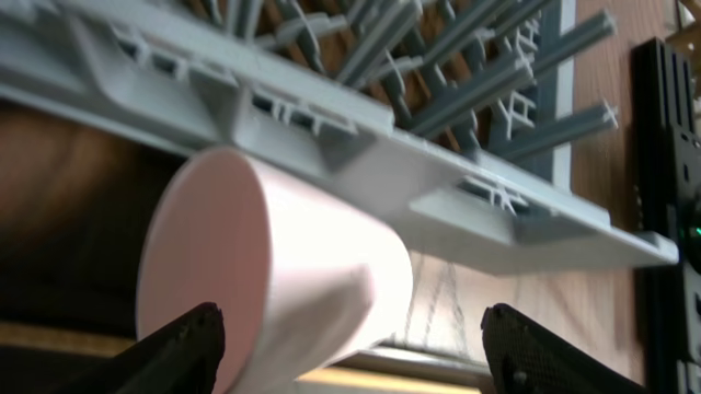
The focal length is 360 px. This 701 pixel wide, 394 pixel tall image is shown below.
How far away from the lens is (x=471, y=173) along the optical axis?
0.356ft

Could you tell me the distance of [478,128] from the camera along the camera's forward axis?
25.0cm

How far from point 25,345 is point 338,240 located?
0.408ft

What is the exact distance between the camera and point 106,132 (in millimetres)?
158

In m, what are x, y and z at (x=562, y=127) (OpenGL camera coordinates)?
(0.102, 0.034, -0.173)

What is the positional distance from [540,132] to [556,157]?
62mm

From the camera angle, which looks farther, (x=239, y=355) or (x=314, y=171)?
(x=314, y=171)

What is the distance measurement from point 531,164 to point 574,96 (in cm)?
11.8

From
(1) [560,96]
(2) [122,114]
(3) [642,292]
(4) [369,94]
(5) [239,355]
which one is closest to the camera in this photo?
(5) [239,355]

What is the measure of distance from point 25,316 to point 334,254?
12.2 cm

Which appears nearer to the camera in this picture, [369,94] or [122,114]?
[122,114]

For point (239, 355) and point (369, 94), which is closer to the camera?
point (239, 355)

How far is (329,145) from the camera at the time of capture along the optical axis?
5.06 inches

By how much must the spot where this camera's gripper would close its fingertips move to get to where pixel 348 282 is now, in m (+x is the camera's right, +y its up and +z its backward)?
(-0.001, 0.006, -0.020)

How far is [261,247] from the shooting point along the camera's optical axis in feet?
0.320

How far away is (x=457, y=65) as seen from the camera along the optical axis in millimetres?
251

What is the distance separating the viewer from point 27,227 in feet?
0.458

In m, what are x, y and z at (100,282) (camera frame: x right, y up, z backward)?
(-0.105, -0.035, -0.146)

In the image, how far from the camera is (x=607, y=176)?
30.6 cm

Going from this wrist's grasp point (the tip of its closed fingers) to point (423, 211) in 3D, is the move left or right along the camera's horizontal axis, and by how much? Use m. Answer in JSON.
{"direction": "right", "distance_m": 0.030}

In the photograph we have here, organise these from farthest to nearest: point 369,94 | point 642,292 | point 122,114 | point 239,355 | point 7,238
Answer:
point 642,292 > point 369,94 > point 7,238 > point 122,114 > point 239,355

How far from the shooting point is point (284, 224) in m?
0.100

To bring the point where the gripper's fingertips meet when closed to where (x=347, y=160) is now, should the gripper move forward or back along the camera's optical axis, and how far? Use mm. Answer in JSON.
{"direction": "forward", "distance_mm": 25}

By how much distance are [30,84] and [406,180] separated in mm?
123

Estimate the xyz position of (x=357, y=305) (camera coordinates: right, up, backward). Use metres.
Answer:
(0.001, -0.036, -0.119)

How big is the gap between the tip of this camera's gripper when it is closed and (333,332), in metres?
0.021

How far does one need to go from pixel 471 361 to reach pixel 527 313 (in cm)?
5.7
